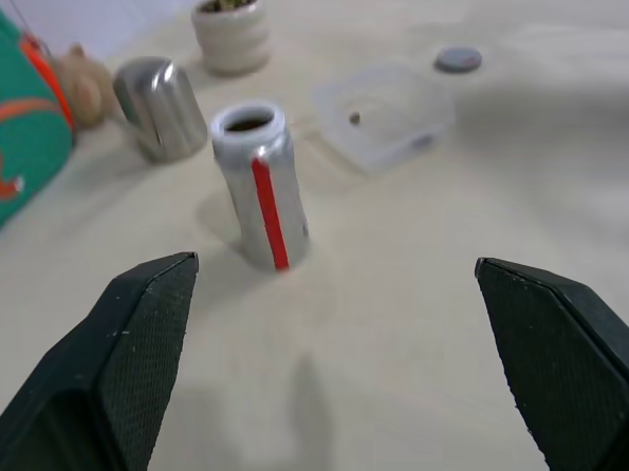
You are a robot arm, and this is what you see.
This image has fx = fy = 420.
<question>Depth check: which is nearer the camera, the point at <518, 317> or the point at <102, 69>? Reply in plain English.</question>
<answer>the point at <518, 317></answer>
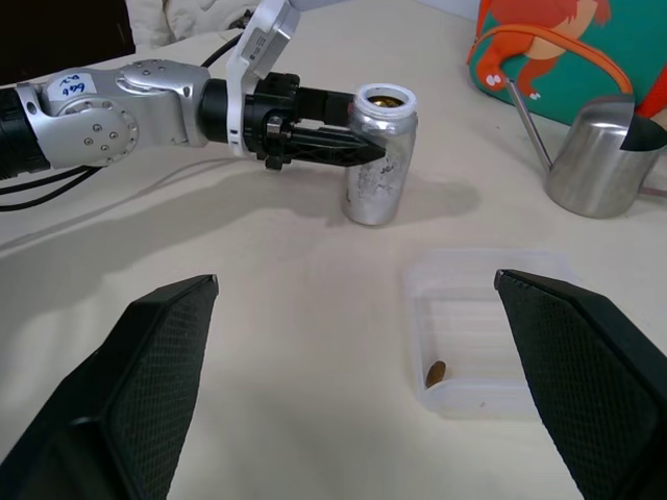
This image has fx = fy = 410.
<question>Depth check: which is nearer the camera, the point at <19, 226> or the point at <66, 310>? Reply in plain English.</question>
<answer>the point at <66, 310></answer>
